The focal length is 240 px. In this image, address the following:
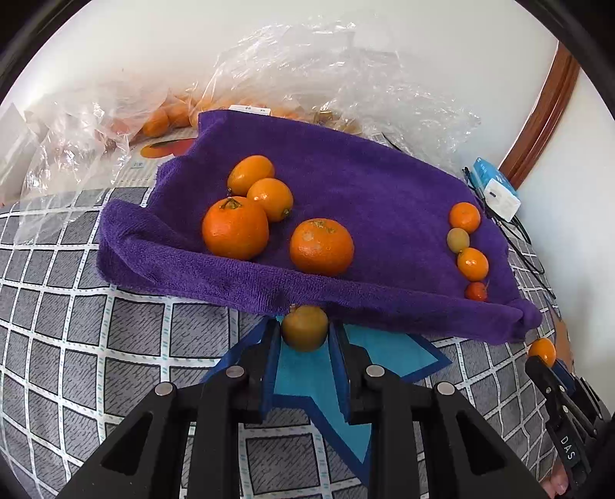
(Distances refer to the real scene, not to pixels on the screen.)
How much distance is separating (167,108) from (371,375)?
0.356 meters

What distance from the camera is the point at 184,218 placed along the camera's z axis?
0.144 metres

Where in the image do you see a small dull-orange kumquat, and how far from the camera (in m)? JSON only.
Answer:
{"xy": [305, 333], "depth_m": 0.115}

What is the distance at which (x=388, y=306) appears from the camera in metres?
0.128

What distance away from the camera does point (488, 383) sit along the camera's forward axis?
13.9cm

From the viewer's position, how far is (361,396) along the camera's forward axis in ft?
0.224

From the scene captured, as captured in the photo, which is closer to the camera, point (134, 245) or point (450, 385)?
point (450, 385)

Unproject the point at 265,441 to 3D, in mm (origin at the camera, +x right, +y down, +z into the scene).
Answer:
(-20, 91, 97)

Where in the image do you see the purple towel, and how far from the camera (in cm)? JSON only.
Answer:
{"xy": [346, 200], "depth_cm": 21.2}

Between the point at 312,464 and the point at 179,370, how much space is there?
8.9 centimetres

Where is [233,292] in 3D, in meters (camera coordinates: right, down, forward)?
(-0.037, 0.014, 0.122)

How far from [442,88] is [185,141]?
444 millimetres

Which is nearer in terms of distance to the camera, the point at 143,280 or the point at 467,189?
the point at 143,280

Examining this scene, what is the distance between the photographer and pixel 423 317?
135 mm

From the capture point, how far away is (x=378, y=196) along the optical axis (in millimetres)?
233

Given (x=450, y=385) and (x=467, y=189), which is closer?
(x=450, y=385)

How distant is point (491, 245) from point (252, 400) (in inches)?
11.03

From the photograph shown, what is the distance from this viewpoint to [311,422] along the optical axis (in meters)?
0.109

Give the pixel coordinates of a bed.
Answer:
[77,307]

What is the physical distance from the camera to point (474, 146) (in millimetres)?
387
